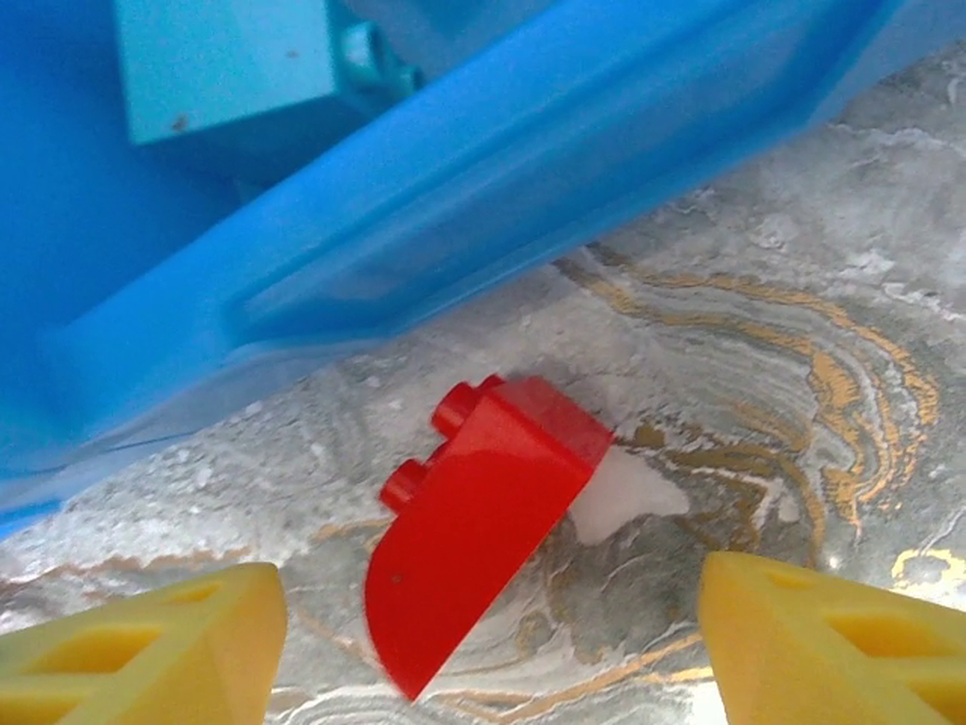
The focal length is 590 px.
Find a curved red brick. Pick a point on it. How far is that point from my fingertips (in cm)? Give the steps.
Where the fingertips would meet: pixel (491, 586), depth: about 9.3 cm
Curved red brick: pixel (486, 521), depth: about 8.4 cm
Ahead = object depth - fingertip depth = 8.4 - 9.3 = -0.9 cm
Right of the fingertips: about -0.1 cm
Down from the fingertips: about -1.3 cm
Total distance = sqrt(ahead^2 + right^2 + down^2) = sqrt((-0.9)^2 + (-0.1)^2 + (-1.3)^2) = 1.6 cm
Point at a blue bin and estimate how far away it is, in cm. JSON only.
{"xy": [498, 198], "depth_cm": 6.3}
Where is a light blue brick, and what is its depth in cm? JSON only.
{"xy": [224, 62], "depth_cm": 9.0}
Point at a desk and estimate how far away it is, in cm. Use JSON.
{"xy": [785, 393], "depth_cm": 10.0}
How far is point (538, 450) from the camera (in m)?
0.081
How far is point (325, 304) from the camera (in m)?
0.071
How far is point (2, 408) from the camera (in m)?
0.069
